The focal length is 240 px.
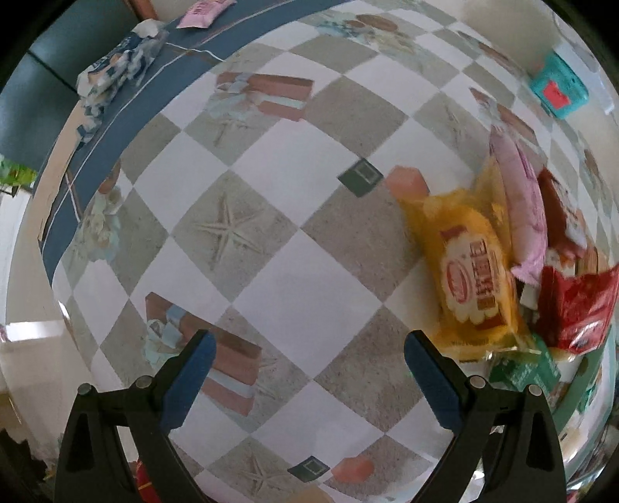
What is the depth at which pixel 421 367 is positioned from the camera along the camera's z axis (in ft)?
0.29

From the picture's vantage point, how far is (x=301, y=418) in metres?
0.13

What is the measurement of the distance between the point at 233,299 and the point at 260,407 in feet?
0.23

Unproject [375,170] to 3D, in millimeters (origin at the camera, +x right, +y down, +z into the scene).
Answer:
(43, -61, 139)

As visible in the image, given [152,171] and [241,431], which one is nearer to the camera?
[241,431]

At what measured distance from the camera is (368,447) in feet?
0.40

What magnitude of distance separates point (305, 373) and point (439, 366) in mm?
79

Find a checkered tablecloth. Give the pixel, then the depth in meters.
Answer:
(310,293), 0.134 meters

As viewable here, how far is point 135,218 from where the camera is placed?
0.477 feet

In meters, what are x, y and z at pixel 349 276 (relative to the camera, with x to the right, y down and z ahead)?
(0.023, 0.006, 0.134)

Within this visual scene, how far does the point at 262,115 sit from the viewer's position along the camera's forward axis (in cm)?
14.7

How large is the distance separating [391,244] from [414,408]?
0.11 meters

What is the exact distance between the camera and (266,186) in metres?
0.14

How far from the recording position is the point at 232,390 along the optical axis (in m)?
0.13

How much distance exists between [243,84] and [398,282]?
0.642ft

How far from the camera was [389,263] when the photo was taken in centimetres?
13.4
